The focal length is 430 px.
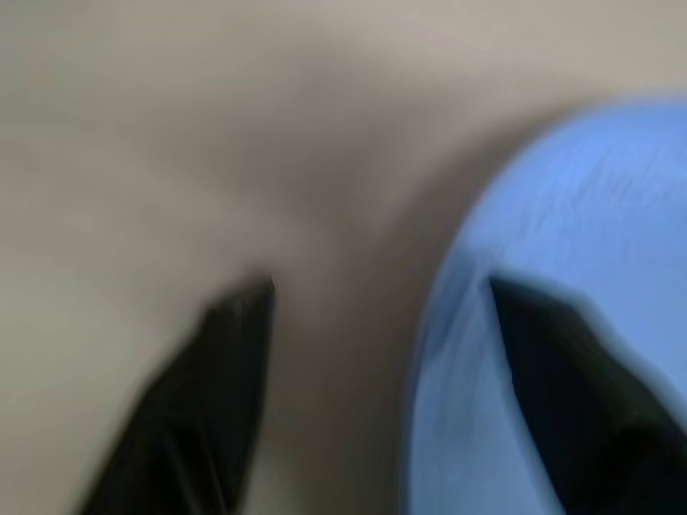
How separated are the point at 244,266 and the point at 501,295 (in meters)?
0.06

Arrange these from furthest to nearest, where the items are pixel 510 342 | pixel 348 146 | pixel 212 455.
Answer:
pixel 348 146, pixel 510 342, pixel 212 455

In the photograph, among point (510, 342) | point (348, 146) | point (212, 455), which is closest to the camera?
point (212, 455)

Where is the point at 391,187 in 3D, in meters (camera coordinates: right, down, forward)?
(0.015, -0.020, 0.122)

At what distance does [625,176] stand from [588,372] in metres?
0.10

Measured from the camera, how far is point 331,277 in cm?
11.0

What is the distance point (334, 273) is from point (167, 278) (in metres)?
0.04

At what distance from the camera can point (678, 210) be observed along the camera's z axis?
0.448ft

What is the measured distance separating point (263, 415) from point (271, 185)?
2.33 inches

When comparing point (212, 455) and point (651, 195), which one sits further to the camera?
point (651, 195)

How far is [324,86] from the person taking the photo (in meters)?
0.13

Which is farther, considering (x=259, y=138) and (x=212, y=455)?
(x=259, y=138)

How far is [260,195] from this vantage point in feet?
0.37

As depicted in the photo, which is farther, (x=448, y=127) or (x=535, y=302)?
(x=448, y=127)

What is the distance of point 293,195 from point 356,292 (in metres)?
0.03

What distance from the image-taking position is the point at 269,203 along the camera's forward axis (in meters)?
0.11

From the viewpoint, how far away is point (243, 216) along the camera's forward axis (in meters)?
0.11

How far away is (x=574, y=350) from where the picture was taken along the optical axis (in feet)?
0.23

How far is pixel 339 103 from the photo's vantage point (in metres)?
0.13

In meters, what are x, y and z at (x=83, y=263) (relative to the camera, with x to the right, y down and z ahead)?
(-0.060, 0.002, 0.098)

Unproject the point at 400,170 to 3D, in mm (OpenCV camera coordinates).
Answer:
(18, -25, 124)

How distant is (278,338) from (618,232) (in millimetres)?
108

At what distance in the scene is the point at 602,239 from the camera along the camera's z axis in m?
0.13
